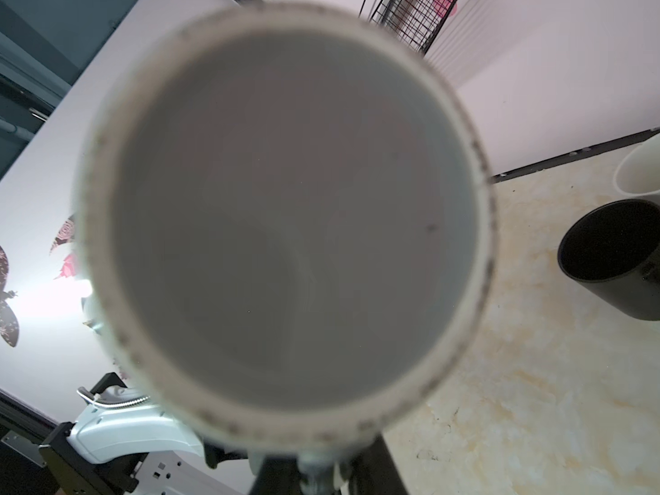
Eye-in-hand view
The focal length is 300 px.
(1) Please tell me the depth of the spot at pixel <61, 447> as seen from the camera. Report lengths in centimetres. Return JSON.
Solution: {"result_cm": 34.9}
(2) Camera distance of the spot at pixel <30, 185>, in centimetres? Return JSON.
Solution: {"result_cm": 66.9}
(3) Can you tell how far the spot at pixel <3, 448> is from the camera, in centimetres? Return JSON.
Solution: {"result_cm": 71.8}
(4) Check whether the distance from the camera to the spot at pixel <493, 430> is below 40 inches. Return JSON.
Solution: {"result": true}
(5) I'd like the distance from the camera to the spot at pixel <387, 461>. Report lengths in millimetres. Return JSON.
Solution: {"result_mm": 69}
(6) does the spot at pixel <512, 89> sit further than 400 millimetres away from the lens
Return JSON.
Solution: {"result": true}
